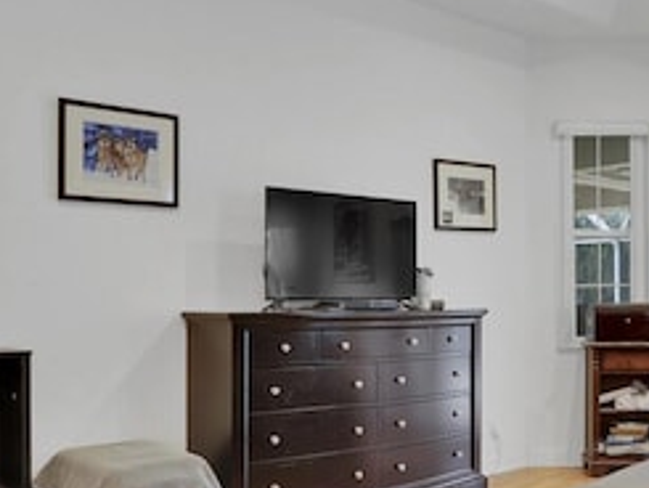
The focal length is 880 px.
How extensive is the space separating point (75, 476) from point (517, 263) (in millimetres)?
3152

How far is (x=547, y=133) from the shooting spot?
5800mm

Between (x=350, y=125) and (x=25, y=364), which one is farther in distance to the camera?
(x=350, y=125)

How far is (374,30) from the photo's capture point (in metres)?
5.12

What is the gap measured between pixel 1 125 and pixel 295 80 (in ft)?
4.91

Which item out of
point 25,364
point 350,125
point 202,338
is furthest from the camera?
point 350,125

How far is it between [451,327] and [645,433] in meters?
1.60

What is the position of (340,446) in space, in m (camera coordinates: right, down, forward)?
(0.09, 0.97, 4.26)

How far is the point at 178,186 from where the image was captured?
4380 mm

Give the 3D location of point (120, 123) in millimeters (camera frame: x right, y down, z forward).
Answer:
(-887, -542, 4218)

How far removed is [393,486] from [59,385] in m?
1.64

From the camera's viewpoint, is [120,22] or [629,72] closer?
[120,22]

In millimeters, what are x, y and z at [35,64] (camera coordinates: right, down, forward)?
(-1187, -756, 4033)

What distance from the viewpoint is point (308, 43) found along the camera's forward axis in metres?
4.86

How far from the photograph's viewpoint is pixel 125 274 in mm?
4219

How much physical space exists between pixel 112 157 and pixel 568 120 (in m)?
3.03

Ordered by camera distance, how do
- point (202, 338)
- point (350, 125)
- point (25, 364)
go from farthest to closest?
point (350, 125) > point (202, 338) > point (25, 364)

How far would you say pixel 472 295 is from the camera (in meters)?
5.48

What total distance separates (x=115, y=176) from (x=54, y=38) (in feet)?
2.07

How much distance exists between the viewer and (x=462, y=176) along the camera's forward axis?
5455 millimetres

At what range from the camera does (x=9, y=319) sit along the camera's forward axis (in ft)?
12.9

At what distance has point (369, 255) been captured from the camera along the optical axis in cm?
469

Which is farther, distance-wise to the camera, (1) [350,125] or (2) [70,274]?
(1) [350,125]
